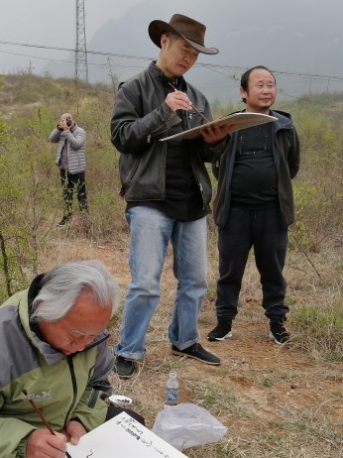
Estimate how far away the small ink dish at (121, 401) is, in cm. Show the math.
Edge pixels: (107, 400), (133, 402)
Real size ≈ 13.4 cm
Size in the image = √((133 − 107)² + (402 − 400)²) = 26 px
Focal length ≈ 570 px
Depth = focal length × real size / size in the image = 570 × 13.4 / 26 = 293.8 cm
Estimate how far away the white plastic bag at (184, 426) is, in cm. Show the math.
Edge pixels: (152, 428), (227, 428)
Real size ≈ 34.6 cm
Size in the image = 227 − 152 = 75 px
Depth = focal length × real size / size in the image = 570 × 34.6 / 75 = 263.0 cm
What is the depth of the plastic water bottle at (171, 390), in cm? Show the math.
Edge pixels: (171, 371), (171, 405)
Real size ≈ 17.2 cm
Size in the image = 405 − 371 = 34 px
Depth = focal length × real size / size in the image = 570 × 17.2 / 34 = 288.4 cm
